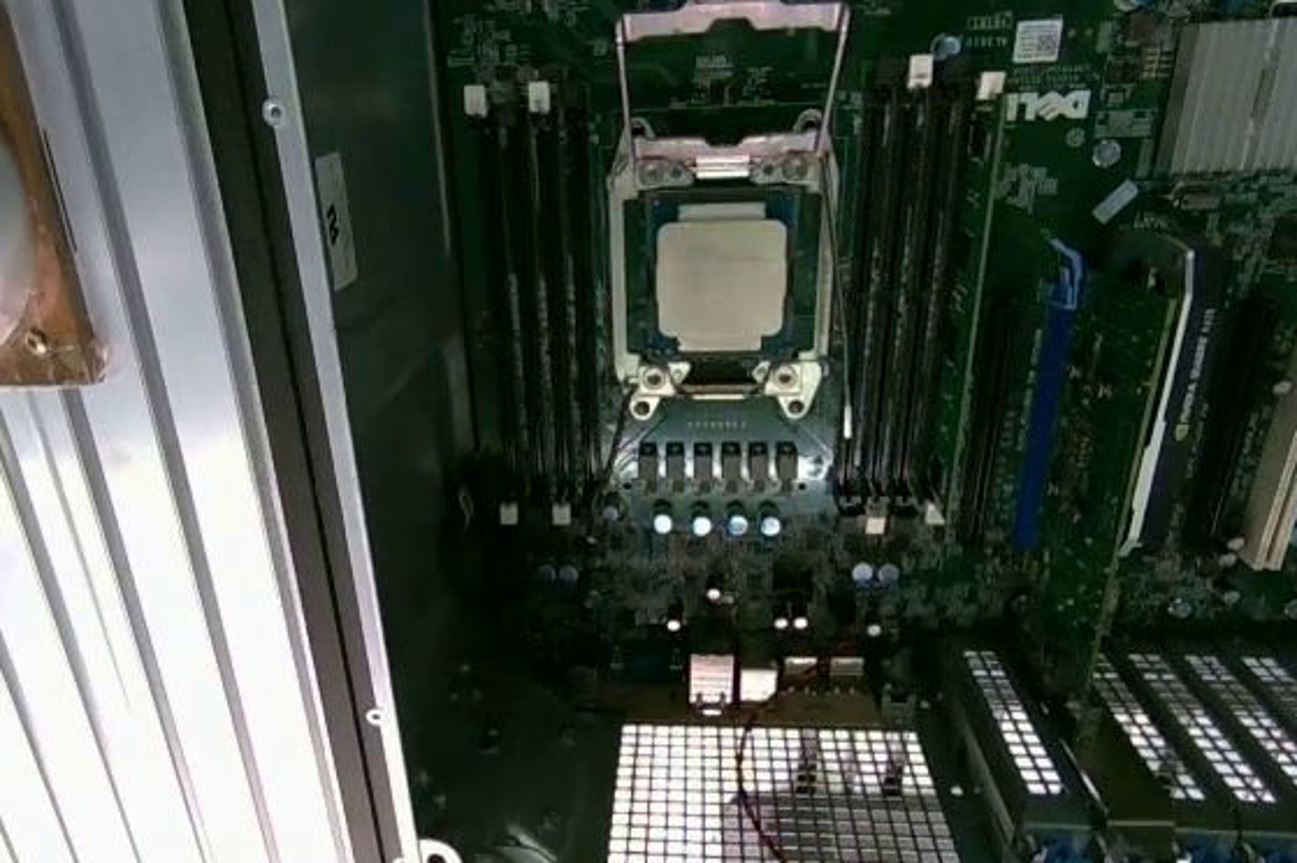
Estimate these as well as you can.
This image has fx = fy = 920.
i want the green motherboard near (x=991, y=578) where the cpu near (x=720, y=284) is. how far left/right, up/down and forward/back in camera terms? 4.5 in left, 4.0 in up, 1.8 in back
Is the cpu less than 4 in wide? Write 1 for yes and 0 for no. 1
